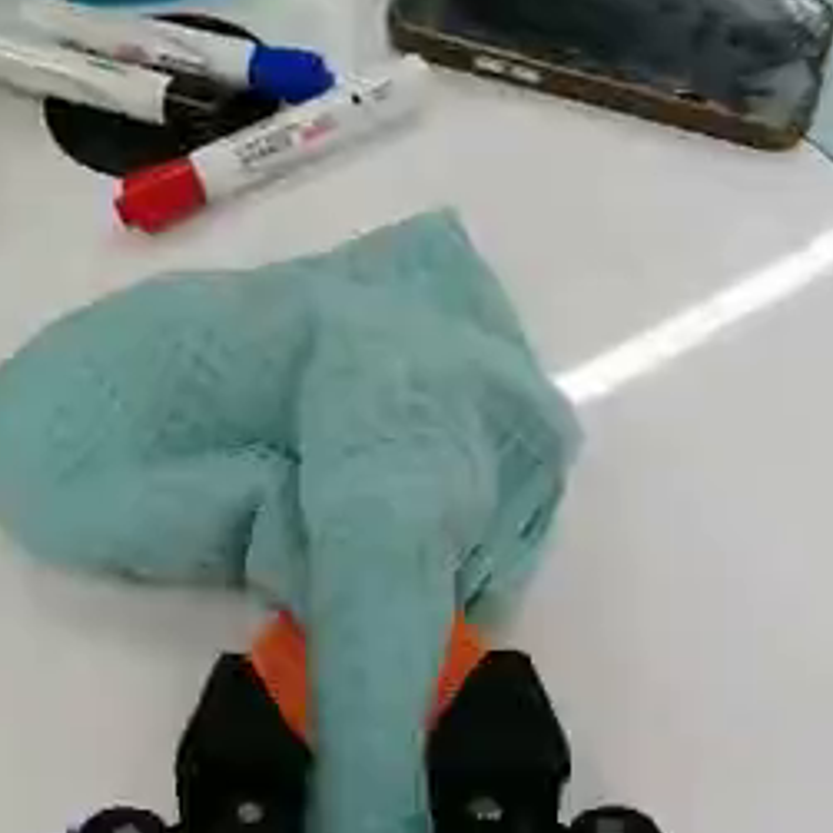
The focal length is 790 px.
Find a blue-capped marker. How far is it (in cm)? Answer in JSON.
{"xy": [290, 74], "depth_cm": 27.8}
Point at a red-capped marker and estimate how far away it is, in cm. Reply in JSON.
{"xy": [174, 190], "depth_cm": 26.3}
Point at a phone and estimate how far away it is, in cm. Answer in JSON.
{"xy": [632, 31], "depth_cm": 29.7}
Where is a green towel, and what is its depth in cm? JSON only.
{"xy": [336, 433], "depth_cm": 14.6}
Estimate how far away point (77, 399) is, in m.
0.18
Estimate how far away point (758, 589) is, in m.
0.22
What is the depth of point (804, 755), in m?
0.20
